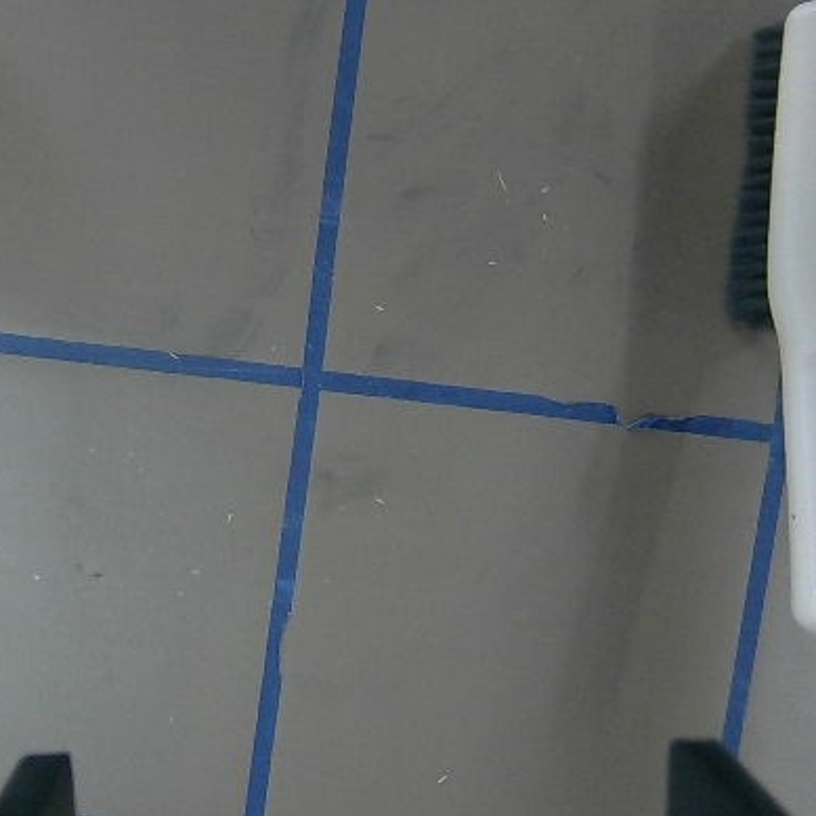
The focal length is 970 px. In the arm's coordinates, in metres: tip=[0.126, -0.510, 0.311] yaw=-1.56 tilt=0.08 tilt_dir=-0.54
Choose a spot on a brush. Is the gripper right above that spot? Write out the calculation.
Brush: pixel (798, 227)
Going straight down, the gripper lands at: (295, 513)
Gap right in the picture ≈ 0.220 m
Gap up in the picture ≈ 0.127 m
Picture right, in the arm's axes = (cos(yaw), sin(yaw)) = (cos(-1.56), sin(-1.56)) = (0.011, -1.000)
Picture up, in the arm's axes = (-sin(yaw), cos(yaw)) = (1.000, 0.011)
Move = gap right · picture right + gap up · picture up = 0.220 · (0.011, -1.000) + 0.127 · (1.000, 0.011) = (0.129, -0.219) m
Goal = tip + move = (0.126, -0.510) + (0.129, -0.219) = (0.255, -0.729) m
Length of the move = √(0.129² + (-0.219)²) = 0.254 m
Lined up (within 0.02 m)? 0.254 ≥ 0.02, so no
